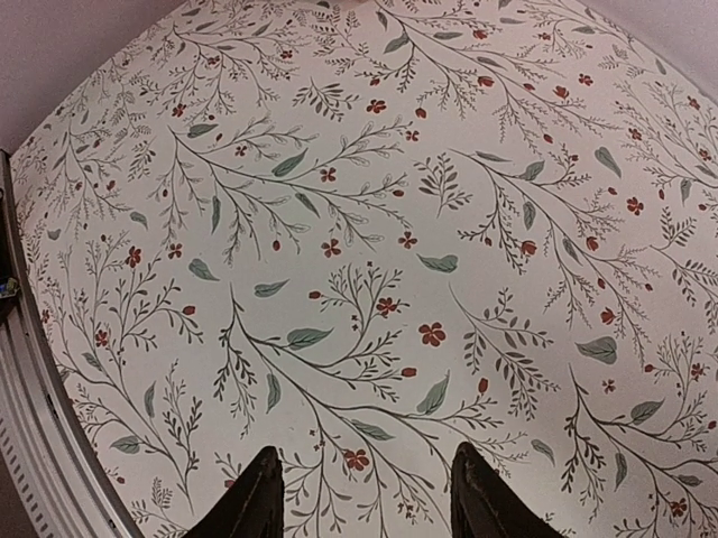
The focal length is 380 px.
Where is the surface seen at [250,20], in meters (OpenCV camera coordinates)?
(-0.133, -0.298, 0.385)

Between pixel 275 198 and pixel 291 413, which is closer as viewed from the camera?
pixel 291 413

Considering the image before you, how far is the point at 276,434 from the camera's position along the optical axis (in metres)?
0.235

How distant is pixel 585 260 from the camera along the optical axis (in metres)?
0.246

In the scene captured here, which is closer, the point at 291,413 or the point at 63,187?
the point at 291,413

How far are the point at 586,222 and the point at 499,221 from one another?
0.071 m

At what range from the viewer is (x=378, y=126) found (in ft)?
0.998

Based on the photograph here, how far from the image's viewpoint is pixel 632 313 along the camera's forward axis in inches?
9.02

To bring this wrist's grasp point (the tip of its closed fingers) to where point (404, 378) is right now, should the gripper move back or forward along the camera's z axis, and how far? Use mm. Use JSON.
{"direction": "forward", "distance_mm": 145}

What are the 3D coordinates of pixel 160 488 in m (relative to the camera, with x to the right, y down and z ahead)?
(-0.151, 0.167, 0.228)

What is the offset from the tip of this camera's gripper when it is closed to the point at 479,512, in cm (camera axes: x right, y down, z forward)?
(2.3, -0.1, -2.7)

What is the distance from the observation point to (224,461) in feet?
0.760

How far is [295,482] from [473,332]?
0.508 feet

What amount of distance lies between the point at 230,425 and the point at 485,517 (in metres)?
0.220

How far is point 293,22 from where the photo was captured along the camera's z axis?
370 mm

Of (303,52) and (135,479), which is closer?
(135,479)

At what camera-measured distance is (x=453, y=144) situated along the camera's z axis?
290 millimetres

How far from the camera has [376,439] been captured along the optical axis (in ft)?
0.744

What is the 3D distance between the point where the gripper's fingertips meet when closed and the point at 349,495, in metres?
0.156

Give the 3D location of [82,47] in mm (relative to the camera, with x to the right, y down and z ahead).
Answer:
(-408, -321, 392)

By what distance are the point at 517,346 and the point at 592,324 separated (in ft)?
0.197

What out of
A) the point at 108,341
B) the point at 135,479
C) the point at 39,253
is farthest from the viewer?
the point at 39,253

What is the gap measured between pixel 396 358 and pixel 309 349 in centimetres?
5.9

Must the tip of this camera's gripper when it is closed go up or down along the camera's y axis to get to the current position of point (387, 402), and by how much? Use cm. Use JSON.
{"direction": "down", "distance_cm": 3.5}

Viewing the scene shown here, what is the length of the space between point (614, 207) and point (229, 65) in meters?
0.397

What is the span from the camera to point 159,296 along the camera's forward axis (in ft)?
0.912

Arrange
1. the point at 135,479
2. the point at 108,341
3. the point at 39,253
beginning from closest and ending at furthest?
the point at 135,479
the point at 108,341
the point at 39,253
